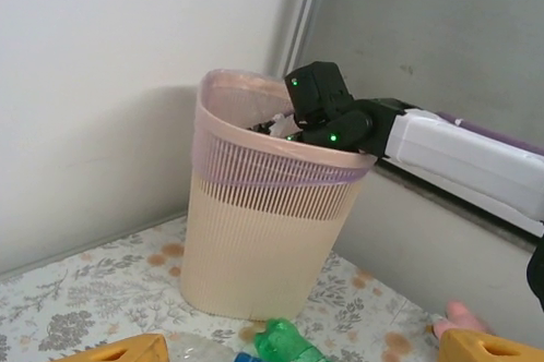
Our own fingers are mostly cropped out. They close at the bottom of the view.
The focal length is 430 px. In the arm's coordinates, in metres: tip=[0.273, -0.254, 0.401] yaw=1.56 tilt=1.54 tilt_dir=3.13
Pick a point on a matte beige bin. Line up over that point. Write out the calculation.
Matte beige bin: pixel (271, 198)
Going straight down, the gripper lands: below the image
Error right in the image ≈ 0.007 m
Error up in the image ≈ 0.393 m
Image right, in the arm's axes = (cos(yaw), sin(yaw)) = (cos(1.56), sin(1.56)) = (0.011, 1.000)
Image up, in the arm's axes = (-sin(yaw), cos(yaw)) = (-1.000, 0.011)
Move = error right · image right + error up · image up = 0.007 · (0.011, 1.000) + 0.393 · (-1.000, 0.011) = (-0.393, 0.011) m
Goal = tip + move = (0.273, -0.254) + (-0.393, 0.011) = (-0.120, -0.243) m
Length of the move = √((-0.393)² + 0.011²) = 0.393 m
Lined up before moving (within 0.02 m)? 0.393 ≥ 0.02, so no
